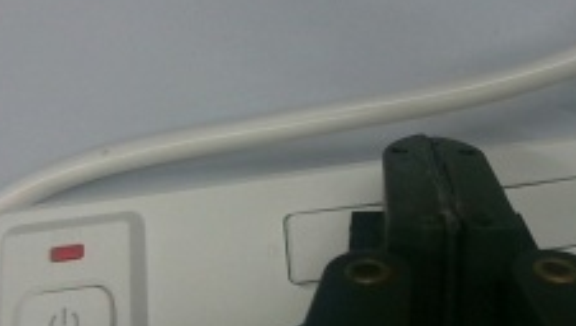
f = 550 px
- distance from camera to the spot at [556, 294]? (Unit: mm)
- 63mm
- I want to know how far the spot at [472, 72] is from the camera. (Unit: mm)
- 140mm
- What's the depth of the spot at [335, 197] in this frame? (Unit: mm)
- 113mm
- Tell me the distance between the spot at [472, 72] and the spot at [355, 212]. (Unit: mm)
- 61mm
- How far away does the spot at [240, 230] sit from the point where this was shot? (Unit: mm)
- 114mm
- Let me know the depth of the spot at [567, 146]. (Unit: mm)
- 107mm
